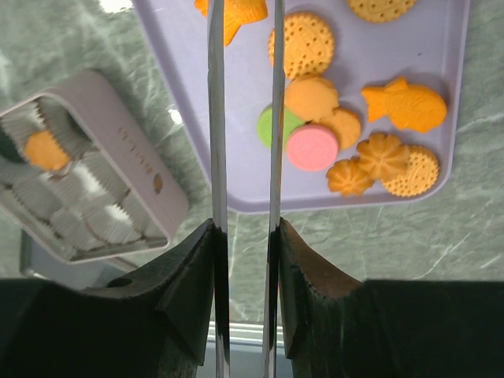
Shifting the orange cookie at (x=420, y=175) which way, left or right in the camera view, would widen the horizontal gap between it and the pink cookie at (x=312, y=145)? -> Right
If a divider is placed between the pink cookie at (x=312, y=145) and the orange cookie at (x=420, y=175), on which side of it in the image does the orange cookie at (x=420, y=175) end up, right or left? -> Right
